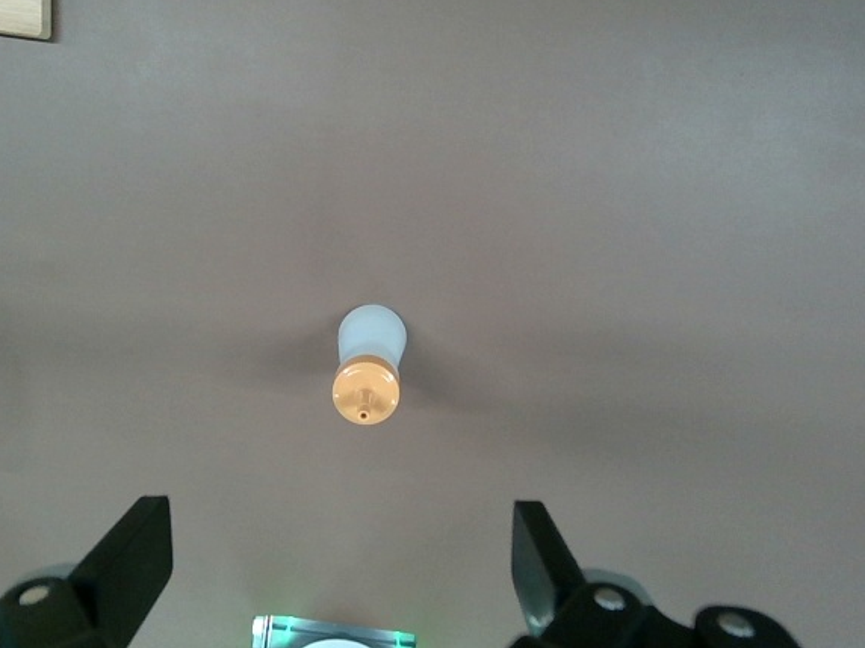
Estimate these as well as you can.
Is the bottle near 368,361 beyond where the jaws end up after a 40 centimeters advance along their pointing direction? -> nope
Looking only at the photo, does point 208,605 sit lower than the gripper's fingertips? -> yep
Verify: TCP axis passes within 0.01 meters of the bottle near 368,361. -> nope
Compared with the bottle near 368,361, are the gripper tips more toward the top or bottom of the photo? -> bottom
